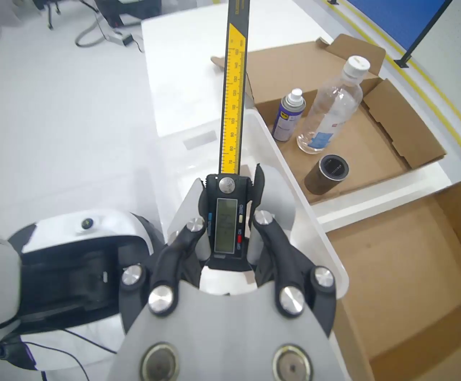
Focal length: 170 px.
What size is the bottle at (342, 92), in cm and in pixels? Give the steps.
Physical span ≈ 17.8 cm
Endpoints: (299, 147), (368, 61)
Apparent span = √((368 − 299)² + (147 − 61)²) = 110 px
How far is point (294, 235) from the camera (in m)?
0.29
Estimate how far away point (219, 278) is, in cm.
28.6
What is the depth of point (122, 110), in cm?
138.3
